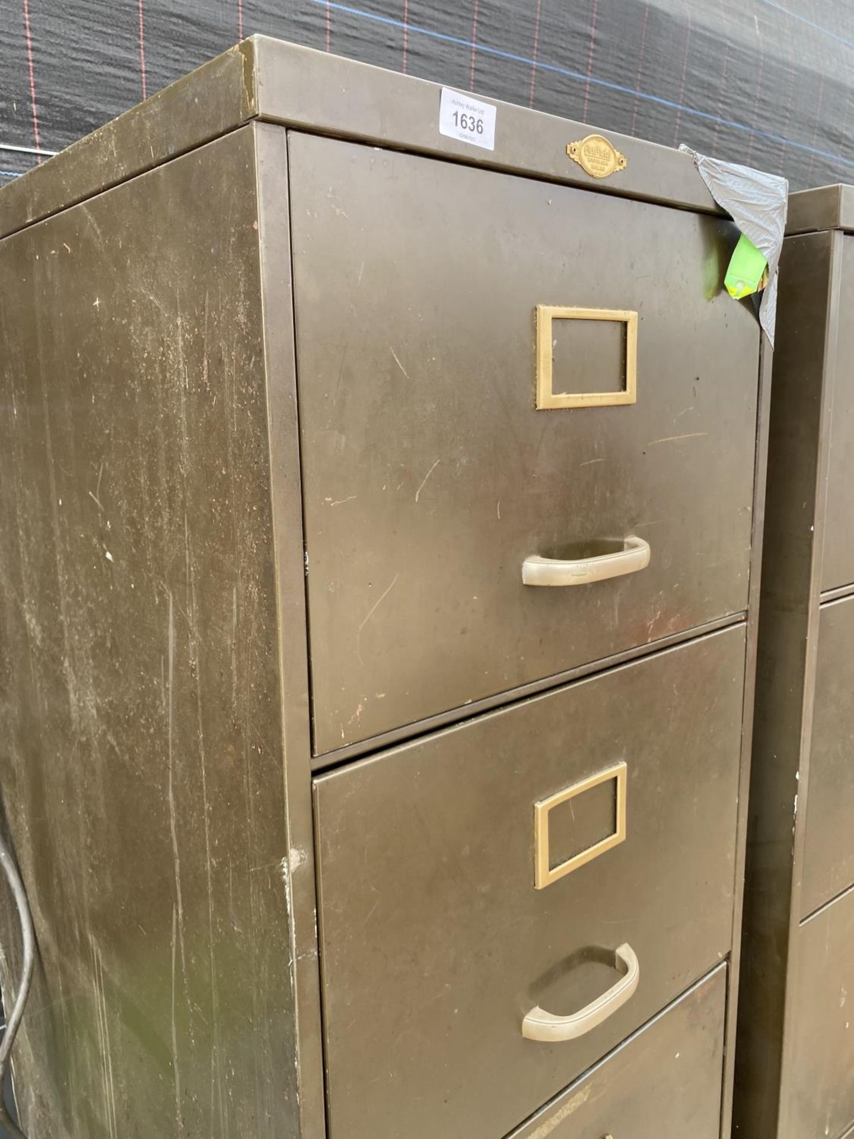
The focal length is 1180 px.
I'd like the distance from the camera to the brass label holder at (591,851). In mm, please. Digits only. 795
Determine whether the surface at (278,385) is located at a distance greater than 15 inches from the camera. yes
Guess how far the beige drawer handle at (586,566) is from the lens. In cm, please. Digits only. 71.9
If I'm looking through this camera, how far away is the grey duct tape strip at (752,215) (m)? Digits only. 0.830
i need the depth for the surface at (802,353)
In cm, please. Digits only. 93.5
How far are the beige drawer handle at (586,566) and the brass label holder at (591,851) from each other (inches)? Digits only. 8.1
